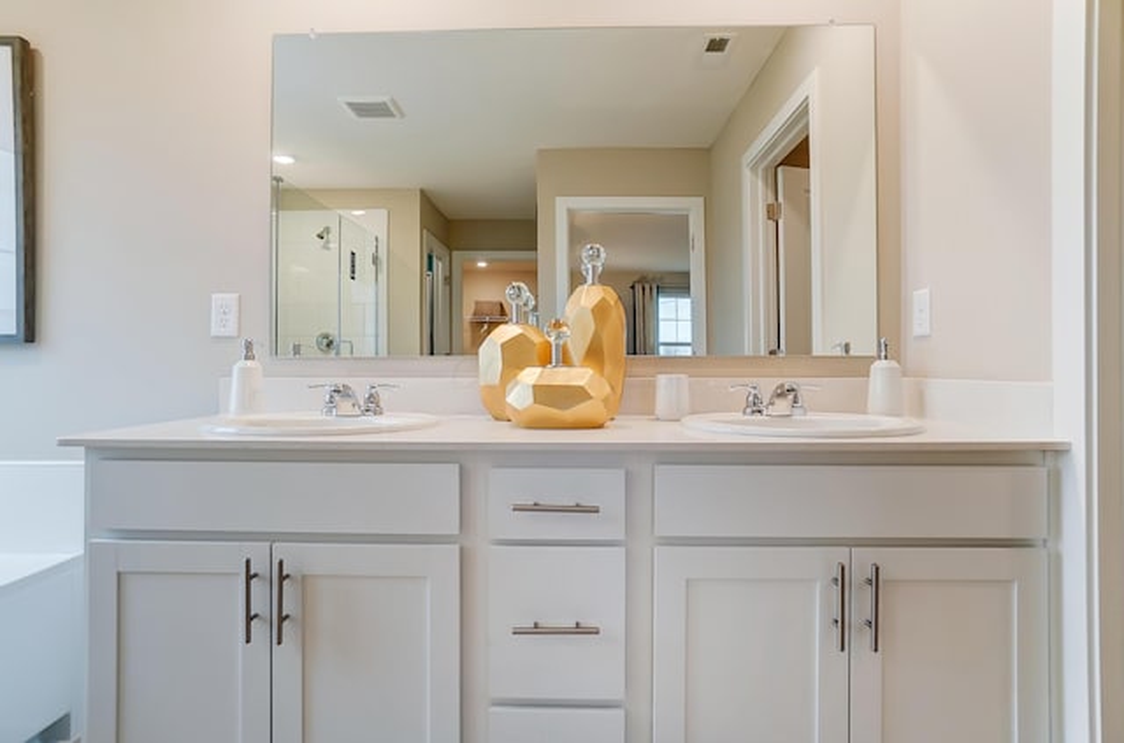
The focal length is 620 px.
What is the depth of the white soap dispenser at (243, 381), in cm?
148.9
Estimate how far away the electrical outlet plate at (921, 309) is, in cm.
152.2
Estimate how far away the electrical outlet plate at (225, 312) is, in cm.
166.7
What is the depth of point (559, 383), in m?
1.317
